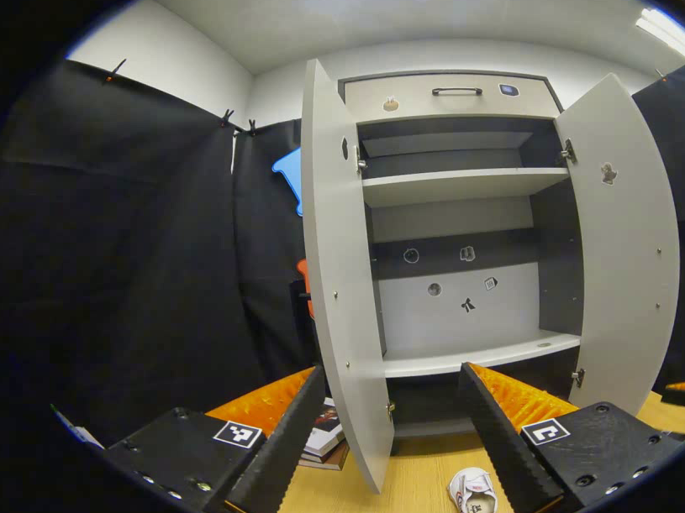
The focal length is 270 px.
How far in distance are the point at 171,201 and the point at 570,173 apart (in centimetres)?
109.2

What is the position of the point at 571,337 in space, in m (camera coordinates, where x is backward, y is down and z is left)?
(-0.389, 0.206, -0.472)

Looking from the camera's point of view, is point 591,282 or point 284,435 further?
point 591,282

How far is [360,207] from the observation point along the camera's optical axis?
447mm

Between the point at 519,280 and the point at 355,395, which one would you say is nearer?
the point at 355,395

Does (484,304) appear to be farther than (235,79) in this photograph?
No

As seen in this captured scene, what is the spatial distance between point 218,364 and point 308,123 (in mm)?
868

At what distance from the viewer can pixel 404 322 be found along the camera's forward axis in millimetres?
690

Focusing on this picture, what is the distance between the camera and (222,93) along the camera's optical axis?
1298 mm

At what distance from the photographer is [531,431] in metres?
0.054

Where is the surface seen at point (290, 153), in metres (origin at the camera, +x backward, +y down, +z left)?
(-0.991, -0.460, 0.224)

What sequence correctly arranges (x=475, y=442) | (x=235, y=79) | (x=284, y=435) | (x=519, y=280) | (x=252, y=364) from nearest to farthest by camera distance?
1. (x=284, y=435)
2. (x=475, y=442)
3. (x=519, y=280)
4. (x=252, y=364)
5. (x=235, y=79)

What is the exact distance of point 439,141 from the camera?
579mm

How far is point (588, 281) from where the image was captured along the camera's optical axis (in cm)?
34.8

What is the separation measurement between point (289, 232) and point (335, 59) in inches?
61.29

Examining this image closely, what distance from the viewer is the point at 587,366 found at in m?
0.322

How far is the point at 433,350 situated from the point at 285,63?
224.3 cm

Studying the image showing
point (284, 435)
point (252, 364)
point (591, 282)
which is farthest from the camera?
point (252, 364)

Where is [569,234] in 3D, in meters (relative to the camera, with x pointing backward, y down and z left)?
(-0.417, -0.053, -0.474)

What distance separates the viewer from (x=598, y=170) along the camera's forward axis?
28.2 centimetres

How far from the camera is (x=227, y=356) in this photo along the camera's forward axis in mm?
824

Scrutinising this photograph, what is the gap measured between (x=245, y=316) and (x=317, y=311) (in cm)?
81.8

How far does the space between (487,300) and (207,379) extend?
3.004 feet
